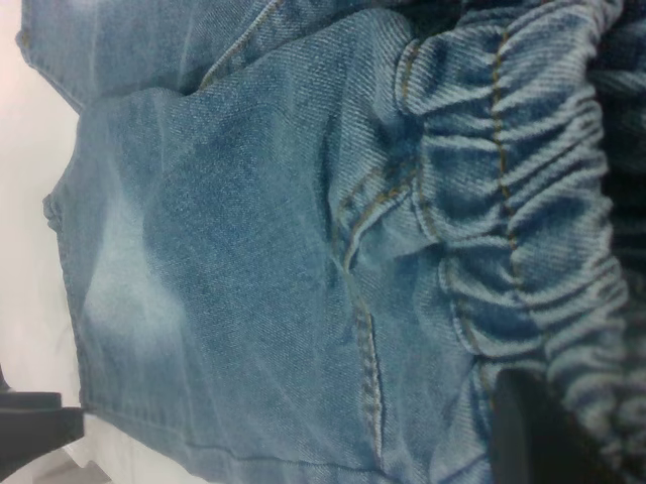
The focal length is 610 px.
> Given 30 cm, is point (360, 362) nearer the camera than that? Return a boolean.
True
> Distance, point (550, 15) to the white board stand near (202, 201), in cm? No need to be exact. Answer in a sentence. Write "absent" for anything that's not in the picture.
absent
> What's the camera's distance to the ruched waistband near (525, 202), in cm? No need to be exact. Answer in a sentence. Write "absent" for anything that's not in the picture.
The z-distance from the camera to the ruched waistband near (525, 202) is 14 cm.
